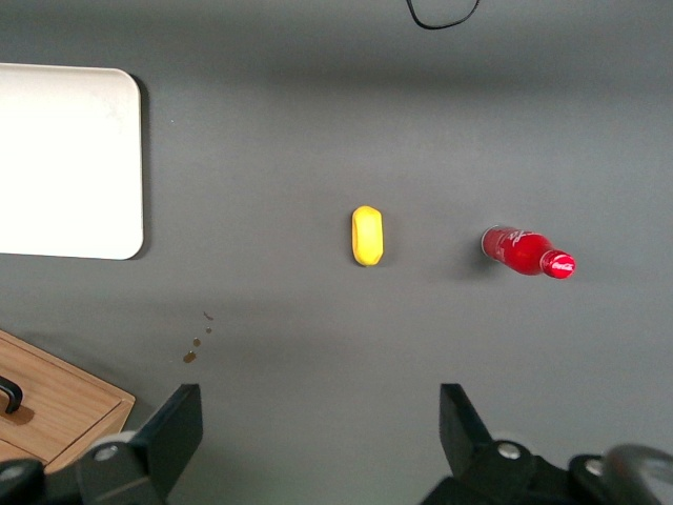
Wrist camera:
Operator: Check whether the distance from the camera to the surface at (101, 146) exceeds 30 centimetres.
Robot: yes
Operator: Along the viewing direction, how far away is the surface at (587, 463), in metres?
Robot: 0.09 metres
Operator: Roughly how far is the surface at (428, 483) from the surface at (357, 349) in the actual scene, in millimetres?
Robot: 254 millimetres
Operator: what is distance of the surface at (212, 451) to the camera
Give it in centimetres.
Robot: 64 centimetres
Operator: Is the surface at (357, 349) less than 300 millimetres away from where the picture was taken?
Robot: no
